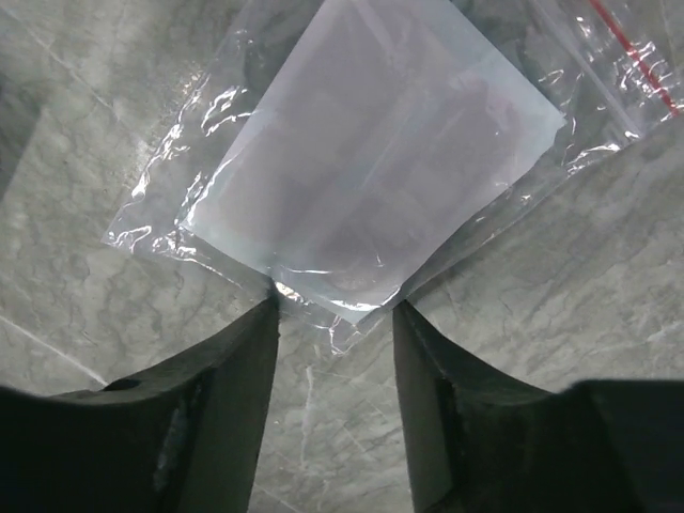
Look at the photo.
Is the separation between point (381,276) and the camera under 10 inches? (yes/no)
Yes
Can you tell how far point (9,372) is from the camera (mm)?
174 millimetres
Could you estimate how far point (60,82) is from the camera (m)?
0.101 metres
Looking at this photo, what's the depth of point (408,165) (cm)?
11.3 centimetres
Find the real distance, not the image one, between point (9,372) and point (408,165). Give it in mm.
186 millimetres
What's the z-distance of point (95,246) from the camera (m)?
0.133 metres
